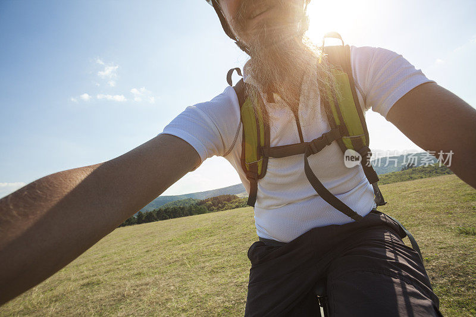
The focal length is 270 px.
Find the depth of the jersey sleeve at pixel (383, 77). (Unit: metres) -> From the lens, the jersey sleeve at pixel (383, 77) is about 0.613 metres away.
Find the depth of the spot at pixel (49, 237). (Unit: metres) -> From the lens, the spot at pixel (49, 237) is about 0.396 metres away.
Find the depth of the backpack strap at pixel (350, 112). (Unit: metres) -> From the lens, the backpack strap at pixel (350, 112) is about 0.653 metres away.
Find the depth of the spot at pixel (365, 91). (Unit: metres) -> From the lens, the spot at pixel (365, 91) is about 0.660 metres away.
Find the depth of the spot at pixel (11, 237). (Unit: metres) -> From the lens, the spot at pixel (11, 237) is about 0.378 metres away.
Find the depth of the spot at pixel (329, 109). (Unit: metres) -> From the lens, the spot at pixel (329, 109) is about 0.673 metres away.
